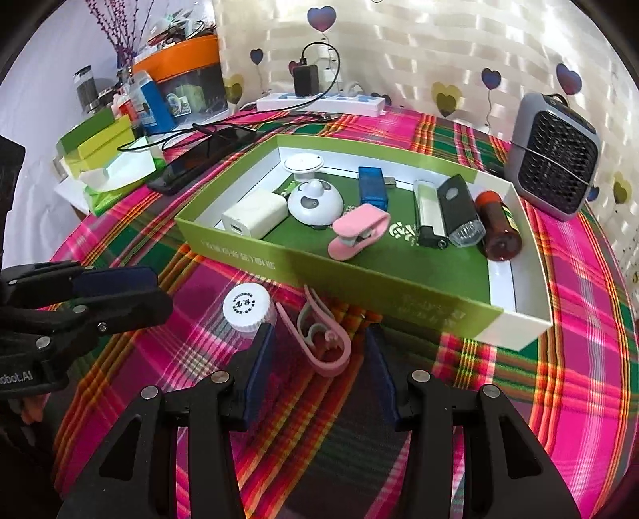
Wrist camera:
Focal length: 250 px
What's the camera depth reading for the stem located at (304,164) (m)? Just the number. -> 0.181
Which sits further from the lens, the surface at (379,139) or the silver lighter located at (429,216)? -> surface at (379,139)
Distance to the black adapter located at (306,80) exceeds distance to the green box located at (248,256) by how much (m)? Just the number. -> 0.229
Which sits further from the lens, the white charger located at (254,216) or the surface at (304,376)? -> white charger located at (254,216)
